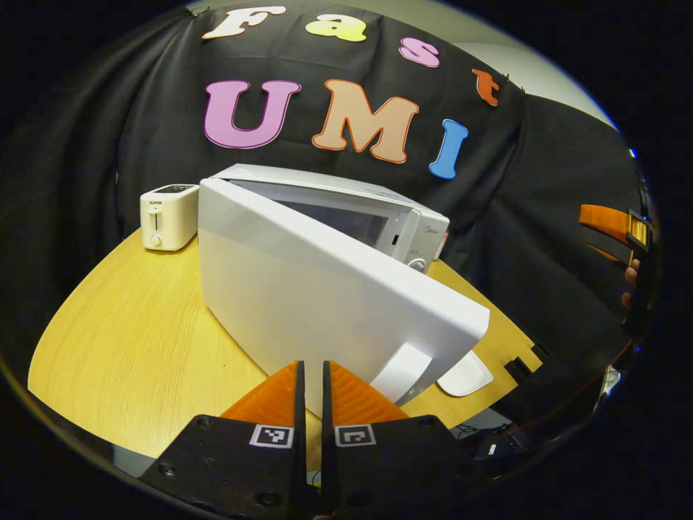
From the viewpoint of this photo, the spot at pixel <411, 141> is 27.7 inches away.
The estimated distance from the spot at pixel <175, 380> to the spot at pixel <392, 239> is 16.8 inches.
Depth-wise, of the spot at pixel <392, 239> and the spot at pixel <175, 380>, the nearer is the spot at pixel <175, 380>.
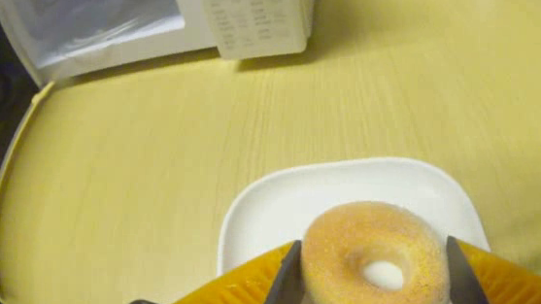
From the viewpoint of this photo, the spot at pixel <262, 132> is 9.4 inches away.
The estimated distance from the spot at pixel <395, 232> to the spot at pixel <345, 258> is 1.0 inches.
Depth-wise, of the spot at pixel <364, 143> and the spot at pixel <345, 258>, the nearer is the spot at pixel <345, 258>.
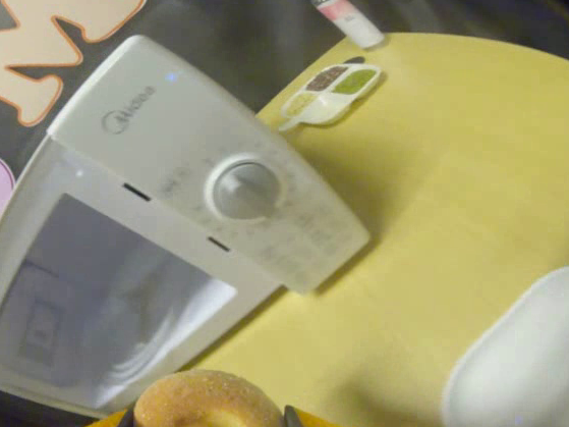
From the viewpoint of this photo, the spot at pixel <0, 359> is 9.2 inches away.
The estimated distance from the spot at pixel <479, 366> to the spot at pixel <53, 114> is 27.7 inches.
Depth-wise, of the spot at pixel <368, 313> and the spot at pixel <479, 366>, the nearer is the spot at pixel <479, 366>.
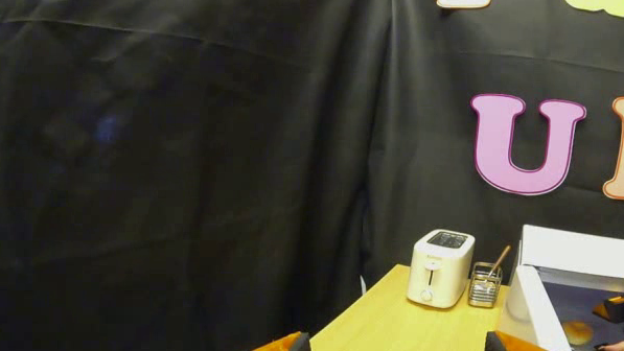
From the viewpoint of this photo, the spot at pixel <406, 237> is 37.8 inches away.
The estimated distance from the spot at pixel <442, 174> to the spot at pixel <279, 4> is 26.1 inches.
Depth-wise, of the spot at pixel <279, 4> and the spot at pixel <388, 257>, the nearer is the spot at pixel <279, 4>.
